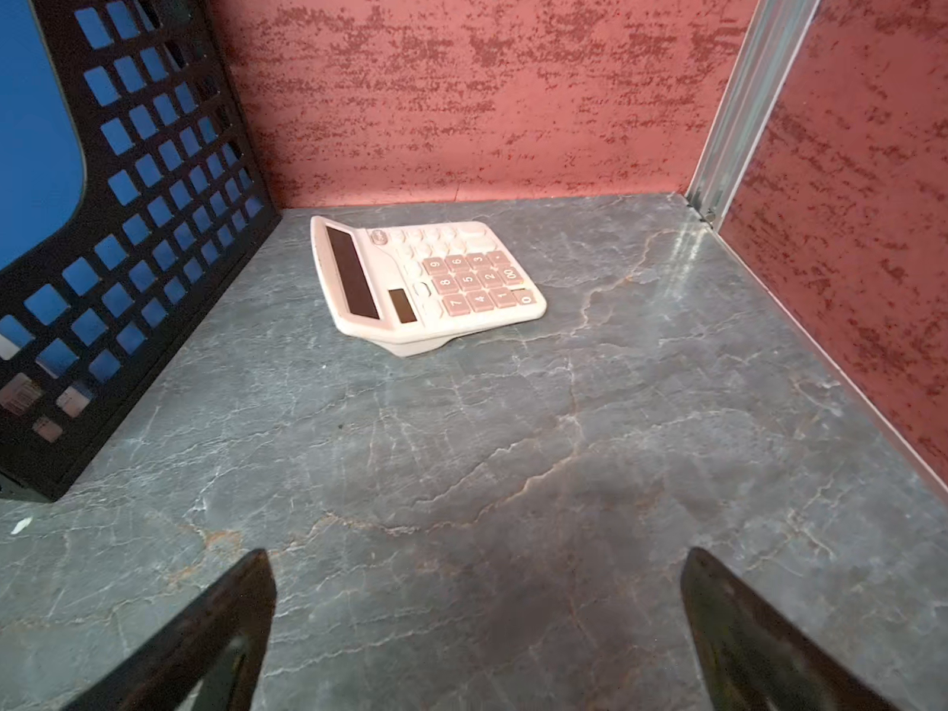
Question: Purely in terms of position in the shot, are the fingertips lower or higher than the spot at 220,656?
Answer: higher

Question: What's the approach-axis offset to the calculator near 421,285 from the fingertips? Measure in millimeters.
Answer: 199

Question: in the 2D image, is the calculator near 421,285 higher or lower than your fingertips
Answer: higher

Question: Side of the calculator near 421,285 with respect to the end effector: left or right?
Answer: left

